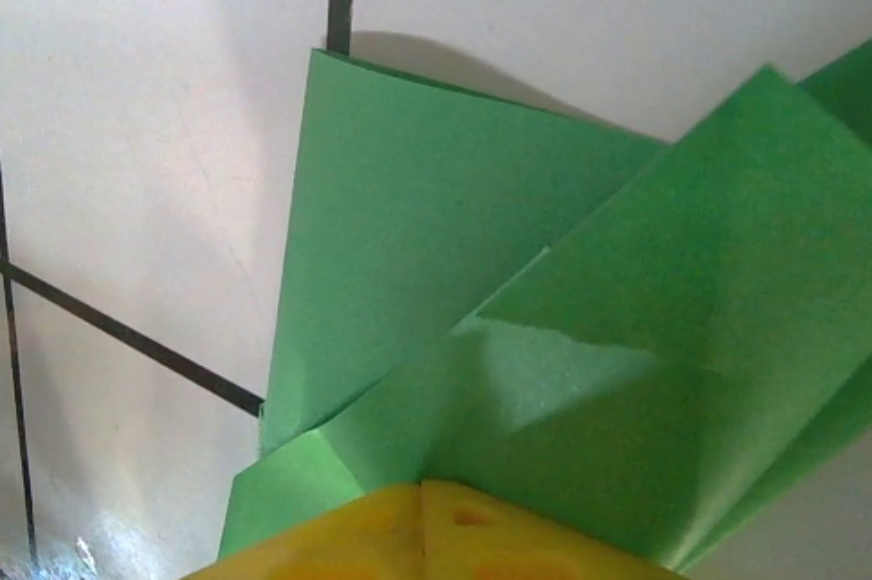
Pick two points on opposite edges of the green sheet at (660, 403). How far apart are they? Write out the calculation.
Actual size ≈ 3.2 cm
Edge pixels: (544, 252), (746, 514)
Size in pixels = √((746 - 544)² + (514 - 252)²) = 331 px
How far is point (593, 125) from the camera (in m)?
0.069
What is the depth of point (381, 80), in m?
0.083
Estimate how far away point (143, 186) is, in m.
0.121
